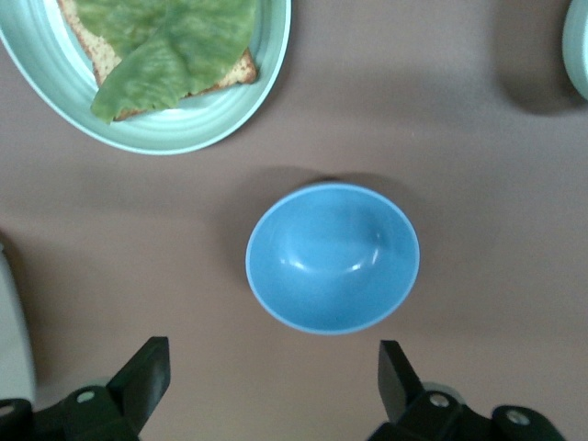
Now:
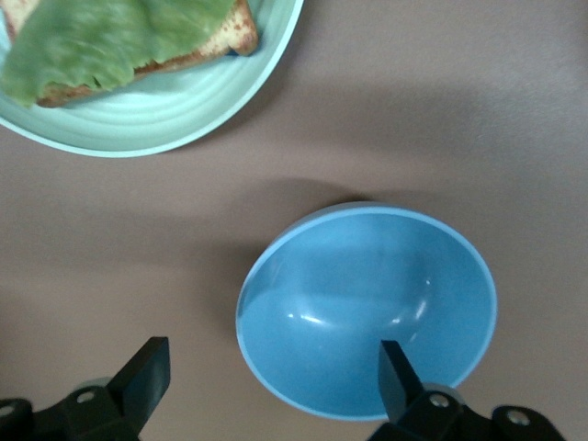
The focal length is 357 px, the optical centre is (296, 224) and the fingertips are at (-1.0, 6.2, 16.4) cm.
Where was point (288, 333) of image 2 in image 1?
[282, 275]
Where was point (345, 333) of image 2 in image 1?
[322, 274]
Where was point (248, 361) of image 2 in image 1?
[254, 292]
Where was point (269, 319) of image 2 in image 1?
[268, 264]
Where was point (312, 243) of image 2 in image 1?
[296, 209]
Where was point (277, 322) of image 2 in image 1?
[273, 266]
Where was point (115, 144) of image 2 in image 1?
[160, 145]
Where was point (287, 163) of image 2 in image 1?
[279, 155]
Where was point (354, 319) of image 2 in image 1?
[327, 265]
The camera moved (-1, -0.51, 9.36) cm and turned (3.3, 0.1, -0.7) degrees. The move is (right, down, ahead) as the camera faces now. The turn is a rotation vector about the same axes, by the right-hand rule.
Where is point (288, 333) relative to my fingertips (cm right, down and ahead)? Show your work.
Same point in image 1: (282, 275)
Lens distortion: small
Corrected for the turn = (282, 275) rotated by (-3.3, -0.1, 0.7) degrees = (280, 296)
Shift in y = 296 - 333 = -37 px
Pixels from centre = 296 - 224 = 72 px
Depth = (focal length * move down - pixels from centre * move ahead) / shift = (357 * (-0.51) - 72 * 9.36) / (-37) = (-182.07 - 673.92) / (-37) = -855.99 / (-37) = 23.1 cm
Right of the camera = (x - centre x) * depth / focal length = (288 - 296) * 23.1 / 357 = -0.5 cm
Down from the camera = (y - centre y) * depth / focal length = (333 - 224) * 23.1 / 357 = 7.1 cm
From the fingertips = (right, down, depth) - fingertips = (-0.5, 7.1, 23.1) - (-1.0, 6.2, 16.4) = (0.5, 0.9, 6.7) cm
Between the fingers? no
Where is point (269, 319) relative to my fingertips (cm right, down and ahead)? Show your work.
Same point in image 1: (268, 264)
Lens distortion: small
Corrected for the turn = (268, 264) rotated by (-3.3, -0.1, 0.7) degrees = (267, 285)
Shift in y = 285 - 319 = -34 px
Pixels from centre = 285 - 224 = 61 px
Depth = (focal length * move down - pixels from centre * move ahead) / shift = (357 * (-0.51) - 61 * 9.36) / (-34) = (-182.07 - 570.96) / (-34) = -753.03 / (-34) = 22.1 cm
Right of the camera = (x - centre x) * depth / focal length = (269 - 296) * 22.1 / 357 = -1.7 cm
Down from the camera = (y - centre y) * depth / focal length = (319 - 224) * 22.1 / 357 = 5.9 cm
From the fingertips = (right, down, depth) - fingertips = (-1.7, 5.9, 22.1) - (-1.0, 6.2, 16.4) = (-0.7, -0.3, 5.7) cm
Between the fingers? no
